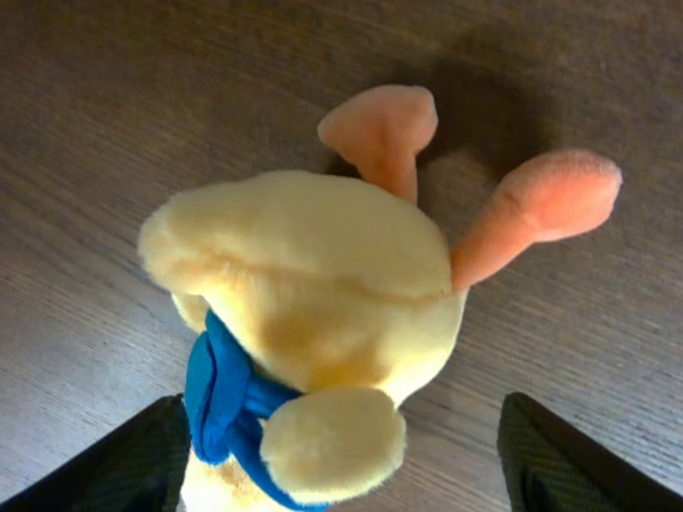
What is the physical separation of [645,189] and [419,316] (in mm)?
82

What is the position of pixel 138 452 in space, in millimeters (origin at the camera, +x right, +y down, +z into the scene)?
(-32, 32, 74)

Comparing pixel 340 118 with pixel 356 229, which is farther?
pixel 340 118

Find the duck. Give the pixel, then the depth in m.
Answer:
(318,305), 0.100 m

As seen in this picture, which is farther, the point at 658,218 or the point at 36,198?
the point at 36,198

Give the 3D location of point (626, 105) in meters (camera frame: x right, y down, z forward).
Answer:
(0.080, -0.042, 0.127)

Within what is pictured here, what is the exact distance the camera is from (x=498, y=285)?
14.8 centimetres

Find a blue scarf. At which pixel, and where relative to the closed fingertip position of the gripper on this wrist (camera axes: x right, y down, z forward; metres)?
(225,400), offset (-0.028, 0.001, 0.016)

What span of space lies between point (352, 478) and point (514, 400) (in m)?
0.04

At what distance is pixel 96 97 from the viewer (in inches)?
6.76

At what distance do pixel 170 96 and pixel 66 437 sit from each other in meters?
0.17

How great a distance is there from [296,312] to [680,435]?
132 millimetres

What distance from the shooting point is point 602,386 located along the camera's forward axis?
0.15 meters

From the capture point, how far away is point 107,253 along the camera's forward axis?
186mm

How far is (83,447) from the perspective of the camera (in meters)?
0.21

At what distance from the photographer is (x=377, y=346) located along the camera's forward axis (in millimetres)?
101

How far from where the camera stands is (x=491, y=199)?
0.360 ft

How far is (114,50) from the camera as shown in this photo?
16.6cm

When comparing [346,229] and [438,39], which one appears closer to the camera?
[346,229]
